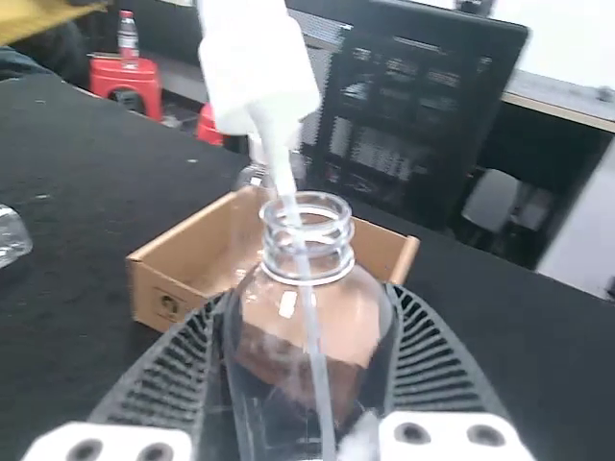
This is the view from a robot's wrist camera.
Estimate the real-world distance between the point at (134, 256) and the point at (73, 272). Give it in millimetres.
roughly 79 mm
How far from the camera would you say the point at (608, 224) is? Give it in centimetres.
roughly 134.2 cm
